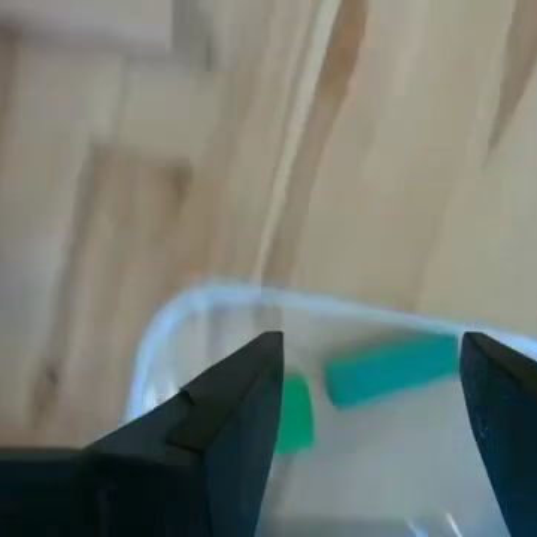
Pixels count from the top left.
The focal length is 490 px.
- Should the robot move its gripper left or right to get away from the green block at (390, 367)?
[A] left [B] right
- [A]
- Based on this camera view, which vertical direction (up or down) moves the gripper toward the green block at (390, 367)?
[A] down [B] up
- [A]
